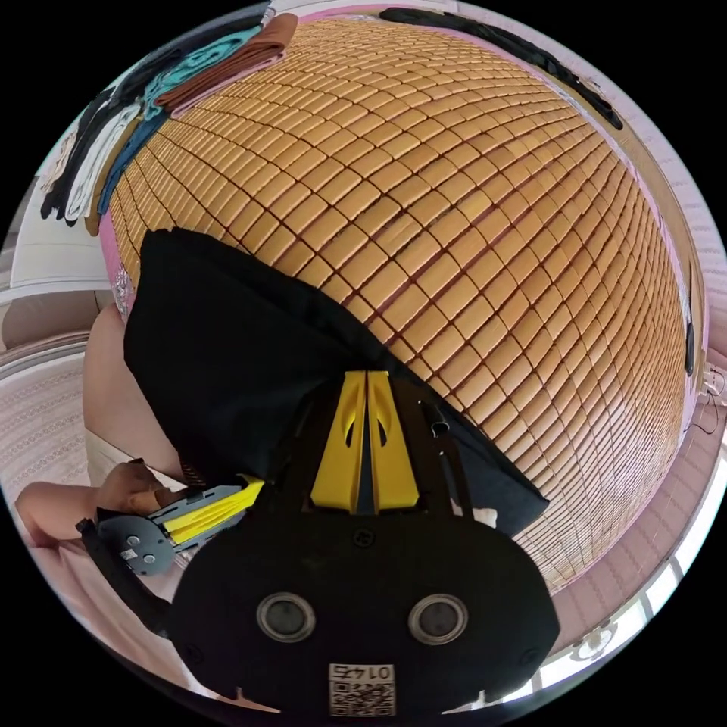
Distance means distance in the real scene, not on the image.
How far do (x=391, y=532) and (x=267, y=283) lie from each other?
6.29 inches

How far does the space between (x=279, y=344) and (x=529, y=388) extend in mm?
206

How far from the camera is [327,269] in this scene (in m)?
0.137

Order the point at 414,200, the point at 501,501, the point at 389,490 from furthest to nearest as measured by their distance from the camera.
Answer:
the point at 501,501 → the point at 414,200 → the point at 389,490

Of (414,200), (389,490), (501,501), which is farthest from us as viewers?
(501,501)

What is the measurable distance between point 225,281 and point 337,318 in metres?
0.096

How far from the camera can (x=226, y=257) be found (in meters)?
0.132

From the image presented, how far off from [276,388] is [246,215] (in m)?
0.144

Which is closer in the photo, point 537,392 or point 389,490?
point 389,490

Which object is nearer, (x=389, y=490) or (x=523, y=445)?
(x=389, y=490)

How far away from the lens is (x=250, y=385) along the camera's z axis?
0.502ft

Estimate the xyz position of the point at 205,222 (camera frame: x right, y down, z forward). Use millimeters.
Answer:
(-145, -136, 129)

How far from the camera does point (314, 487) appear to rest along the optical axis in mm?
61

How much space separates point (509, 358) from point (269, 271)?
19.5cm

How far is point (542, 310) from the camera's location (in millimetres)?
138

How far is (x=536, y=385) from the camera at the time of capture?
0.150 metres

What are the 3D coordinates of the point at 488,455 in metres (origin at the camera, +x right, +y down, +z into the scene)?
(0.107, 0.072, 0.159)

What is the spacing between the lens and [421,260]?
0.134 m

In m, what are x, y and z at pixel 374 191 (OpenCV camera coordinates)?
(0.006, -0.134, 0.123)

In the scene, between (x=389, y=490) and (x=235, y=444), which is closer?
(x=389, y=490)

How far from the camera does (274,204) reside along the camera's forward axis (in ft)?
0.413

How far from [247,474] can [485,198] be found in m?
0.323

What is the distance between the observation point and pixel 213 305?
138 millimetres
